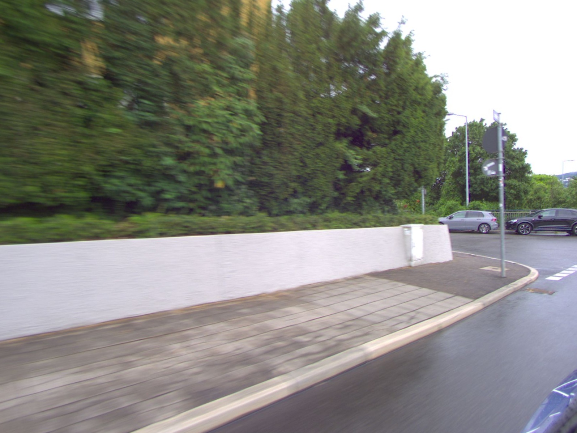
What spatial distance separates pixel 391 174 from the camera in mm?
9633

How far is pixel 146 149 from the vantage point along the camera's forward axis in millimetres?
5002

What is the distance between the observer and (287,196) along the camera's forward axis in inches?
289

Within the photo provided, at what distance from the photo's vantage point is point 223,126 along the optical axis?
5629mm

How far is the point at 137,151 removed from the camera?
16.1 ft

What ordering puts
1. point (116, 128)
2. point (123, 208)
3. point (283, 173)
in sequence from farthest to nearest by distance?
point (283, 173), point (123, 208), point (116, 128)

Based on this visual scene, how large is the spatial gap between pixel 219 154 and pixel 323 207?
3.73 m

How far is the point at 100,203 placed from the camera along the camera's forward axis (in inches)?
212

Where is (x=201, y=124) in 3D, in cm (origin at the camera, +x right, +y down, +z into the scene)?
(-133, -134, 543)

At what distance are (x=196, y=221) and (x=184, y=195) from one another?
0.49 metres

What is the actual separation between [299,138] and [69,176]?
4.00m

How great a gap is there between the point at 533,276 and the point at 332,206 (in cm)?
472

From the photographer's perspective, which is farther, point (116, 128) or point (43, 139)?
point (116, 128)

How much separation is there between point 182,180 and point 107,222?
4.11 feet

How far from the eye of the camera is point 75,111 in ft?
14.3

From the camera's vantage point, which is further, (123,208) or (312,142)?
(312,142)

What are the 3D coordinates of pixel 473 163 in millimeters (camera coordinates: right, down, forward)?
(14375, -3966, 28438)

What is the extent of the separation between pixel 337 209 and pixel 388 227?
4.20ft

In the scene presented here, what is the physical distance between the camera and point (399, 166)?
9.41 m

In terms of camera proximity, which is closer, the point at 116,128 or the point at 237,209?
the point at 116,128

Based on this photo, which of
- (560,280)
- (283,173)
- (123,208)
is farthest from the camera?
(560,280)

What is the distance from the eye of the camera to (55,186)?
4.41 meters

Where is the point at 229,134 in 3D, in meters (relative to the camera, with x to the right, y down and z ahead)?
(-0.95, -1.27, 5.73)
